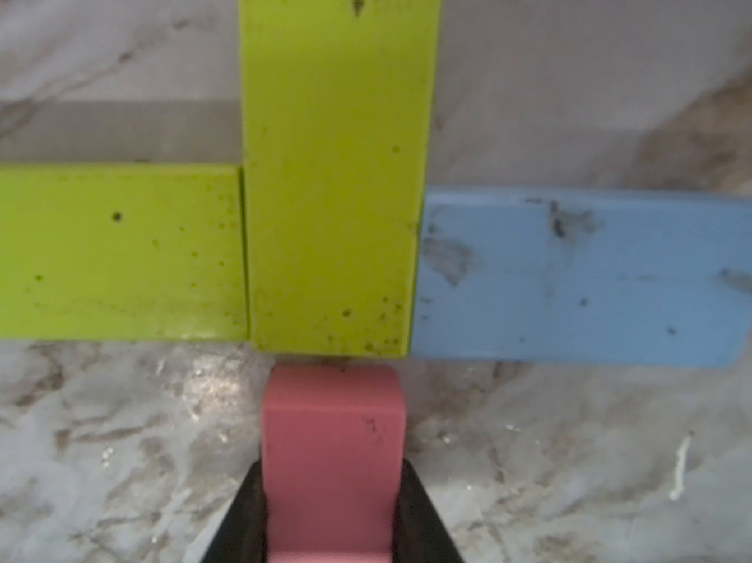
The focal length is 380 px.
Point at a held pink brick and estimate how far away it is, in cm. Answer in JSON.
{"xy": [332, 446], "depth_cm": 7.4}
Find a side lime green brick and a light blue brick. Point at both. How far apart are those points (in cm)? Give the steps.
Side lime green brick: at (75, 253), depth ≈ 6.5 cm
Light blue brick: at (593, 276), depth ≈ 6.5 cm
Difference across the image ≈ 8.9 cm
Depth difference = 6.5 - 6.5 = 0.0 cm
Straight-line distance = √(difference across the image² + depth difference²) = √(8.9² + 0.0²) = 8.9 cm
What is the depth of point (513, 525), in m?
0.100
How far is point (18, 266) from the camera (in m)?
0.066
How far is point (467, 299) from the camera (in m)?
0.067
